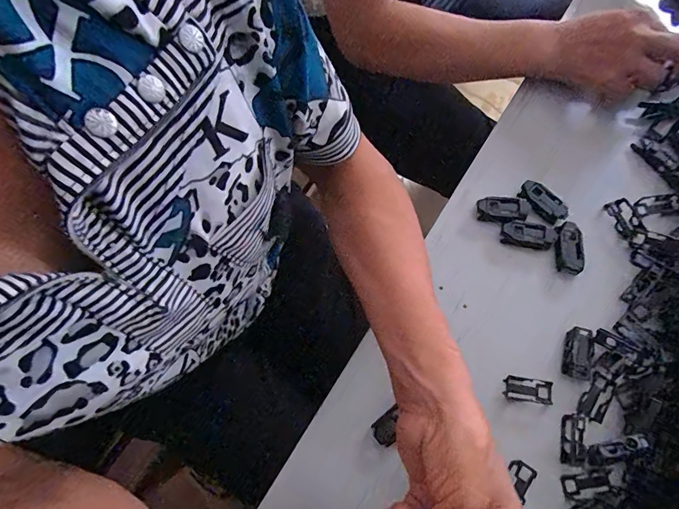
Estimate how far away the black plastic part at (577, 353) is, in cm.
34.9
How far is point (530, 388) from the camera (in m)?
0.335
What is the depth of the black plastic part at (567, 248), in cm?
37.5
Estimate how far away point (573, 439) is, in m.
0.322
